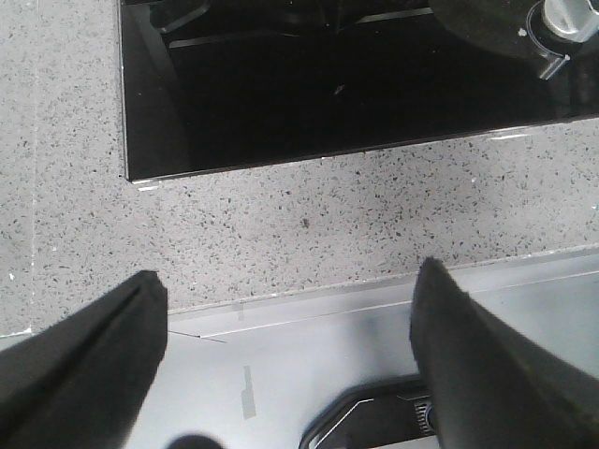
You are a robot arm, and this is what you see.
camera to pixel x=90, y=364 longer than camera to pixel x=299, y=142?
No.
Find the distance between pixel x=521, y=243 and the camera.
Around 28.6 centimeters.
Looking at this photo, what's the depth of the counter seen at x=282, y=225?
Around 28.8 centimeters.
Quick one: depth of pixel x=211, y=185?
Around 29.6 centimeters.
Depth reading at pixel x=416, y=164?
Around 30.2 centimeters.
